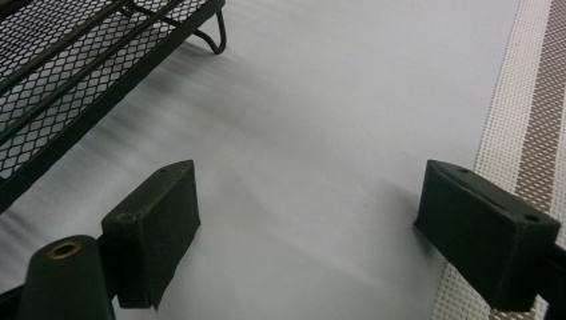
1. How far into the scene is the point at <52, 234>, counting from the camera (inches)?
4.1 in
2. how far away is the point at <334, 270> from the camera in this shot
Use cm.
9.4 cm
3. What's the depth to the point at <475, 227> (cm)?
6.7 cm
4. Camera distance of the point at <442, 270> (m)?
0.093 m
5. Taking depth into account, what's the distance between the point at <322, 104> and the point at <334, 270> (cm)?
6.9 cm
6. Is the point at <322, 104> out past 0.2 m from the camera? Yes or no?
no
